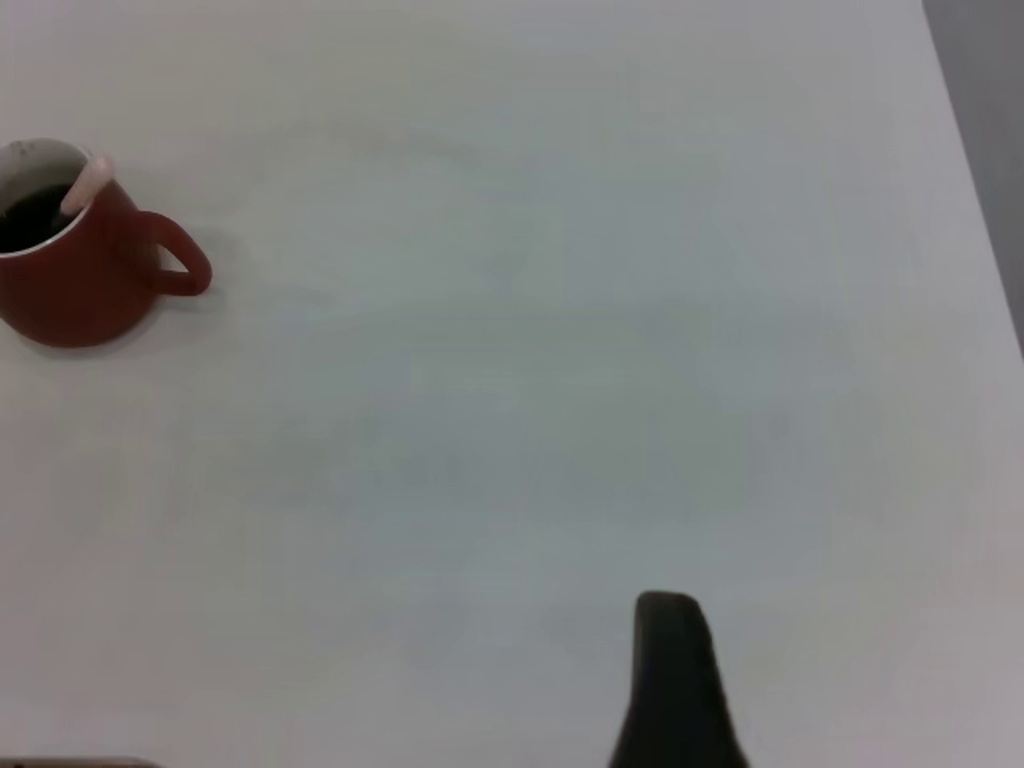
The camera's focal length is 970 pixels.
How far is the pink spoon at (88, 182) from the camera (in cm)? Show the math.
Actual size ≈ 3.6 cm
Edges: (61, 211), (109, 160)
Size in the image = √((109 - 61)² + (211 - 160)²) = 70 px
Distance from the camera = focal length × actual size / size in the image = 970 × 3.6 / 70 = 49.9 cm
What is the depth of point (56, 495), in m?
0.52
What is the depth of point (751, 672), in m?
0.47
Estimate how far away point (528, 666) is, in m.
0.48
